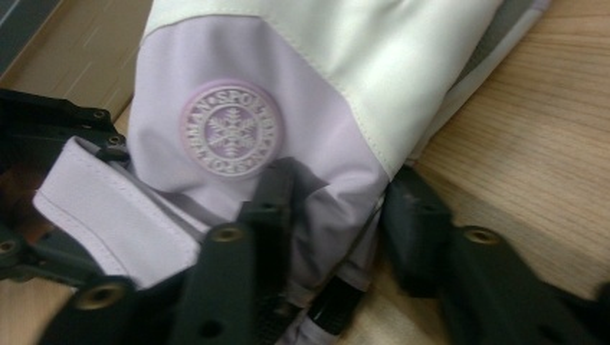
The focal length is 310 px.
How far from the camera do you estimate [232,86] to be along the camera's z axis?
8.9cm

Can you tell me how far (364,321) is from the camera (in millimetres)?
98

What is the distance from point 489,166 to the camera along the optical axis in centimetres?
10.2

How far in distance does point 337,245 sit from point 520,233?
0.05m

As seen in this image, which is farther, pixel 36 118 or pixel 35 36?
pixel 35 36

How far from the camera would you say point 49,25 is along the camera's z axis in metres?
0.21

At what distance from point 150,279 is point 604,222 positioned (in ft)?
0.41

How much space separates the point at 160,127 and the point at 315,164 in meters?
0.05

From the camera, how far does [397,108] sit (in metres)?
0.09

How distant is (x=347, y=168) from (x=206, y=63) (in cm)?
4.9

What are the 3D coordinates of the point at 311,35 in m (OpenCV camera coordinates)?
(0.002, -0.039, 0.088)

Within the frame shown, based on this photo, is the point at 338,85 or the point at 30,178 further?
the point at 30,178

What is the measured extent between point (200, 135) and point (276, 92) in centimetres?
2.6

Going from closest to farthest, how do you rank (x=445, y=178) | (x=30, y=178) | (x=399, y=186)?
(x=399, y=186)
(x=445, y=178)
(x=30, y=178)

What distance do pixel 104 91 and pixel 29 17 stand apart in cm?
6.1

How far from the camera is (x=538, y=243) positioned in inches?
3.44

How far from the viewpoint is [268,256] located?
0.248 feet

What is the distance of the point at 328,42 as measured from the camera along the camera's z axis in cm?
8.8

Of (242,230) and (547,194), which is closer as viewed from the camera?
(242,230)

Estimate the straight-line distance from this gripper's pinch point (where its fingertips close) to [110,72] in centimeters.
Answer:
22.4

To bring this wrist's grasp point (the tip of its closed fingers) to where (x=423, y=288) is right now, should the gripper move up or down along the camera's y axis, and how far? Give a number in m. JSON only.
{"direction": "down", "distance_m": 0.021}

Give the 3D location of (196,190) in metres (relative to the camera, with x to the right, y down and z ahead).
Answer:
(-0.034, 0.006, 0.097)

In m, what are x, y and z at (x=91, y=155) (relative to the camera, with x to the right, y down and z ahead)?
(-0.064, -0.005, 0.094)

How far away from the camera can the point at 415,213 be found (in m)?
0.07

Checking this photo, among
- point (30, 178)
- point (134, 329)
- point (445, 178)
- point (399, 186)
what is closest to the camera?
point (134, 329)

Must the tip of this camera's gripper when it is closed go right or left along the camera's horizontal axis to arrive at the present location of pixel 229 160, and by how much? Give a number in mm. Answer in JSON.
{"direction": "left", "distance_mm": 31}

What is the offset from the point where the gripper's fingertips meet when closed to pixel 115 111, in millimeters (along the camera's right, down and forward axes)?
(-167, -57, 148)
